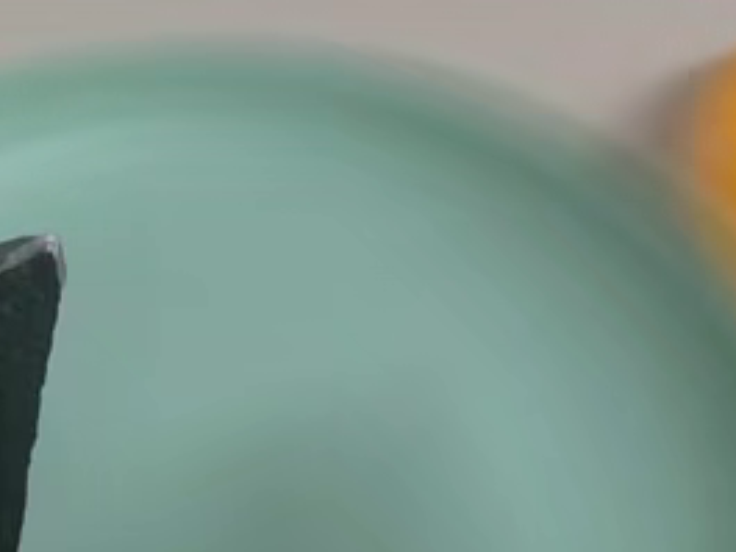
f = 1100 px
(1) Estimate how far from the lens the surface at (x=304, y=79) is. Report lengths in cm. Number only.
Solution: 23.8
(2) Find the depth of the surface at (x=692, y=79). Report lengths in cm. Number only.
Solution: 26.9
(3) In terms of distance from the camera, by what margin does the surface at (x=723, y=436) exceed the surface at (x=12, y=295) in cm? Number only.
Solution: 8.4
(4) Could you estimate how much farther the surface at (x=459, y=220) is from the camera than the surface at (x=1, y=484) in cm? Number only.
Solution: 12.6
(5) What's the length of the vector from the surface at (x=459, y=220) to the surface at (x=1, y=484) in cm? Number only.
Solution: 13.7
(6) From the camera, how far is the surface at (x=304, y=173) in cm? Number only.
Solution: 22.0
